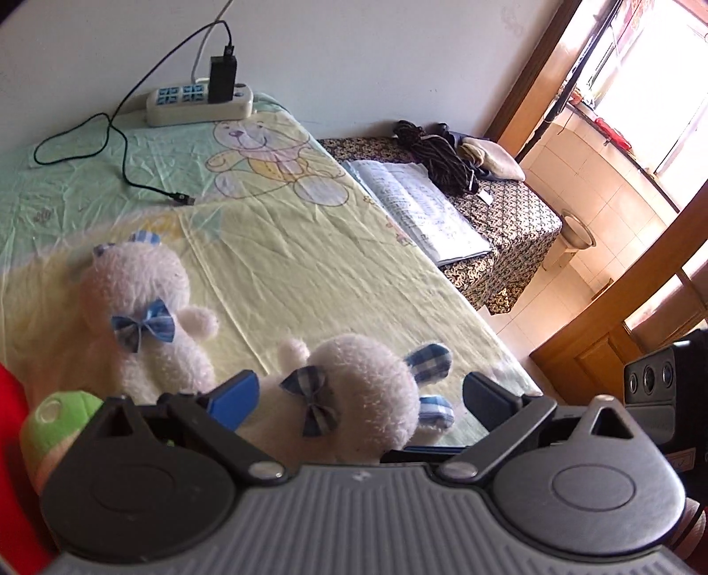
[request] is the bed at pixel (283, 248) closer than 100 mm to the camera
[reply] No.
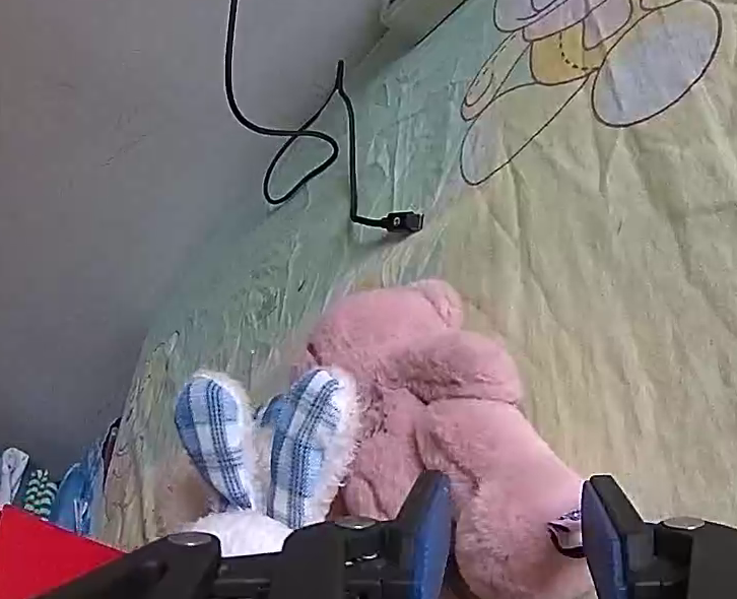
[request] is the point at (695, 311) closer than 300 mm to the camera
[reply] Yes.
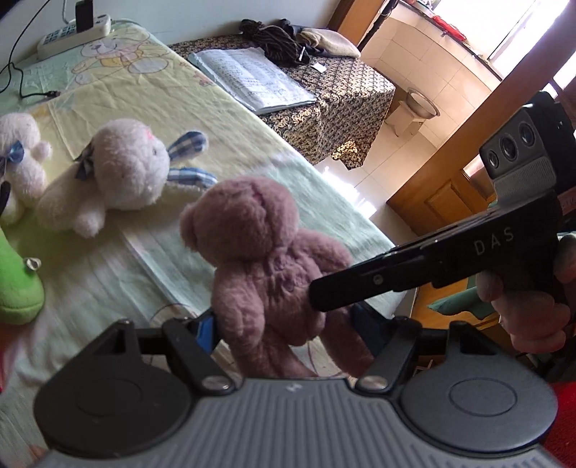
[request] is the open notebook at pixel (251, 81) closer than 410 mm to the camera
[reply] No.
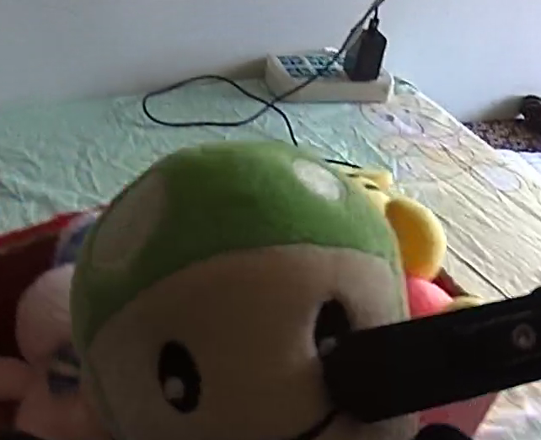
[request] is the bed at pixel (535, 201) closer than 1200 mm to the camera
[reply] Yes.
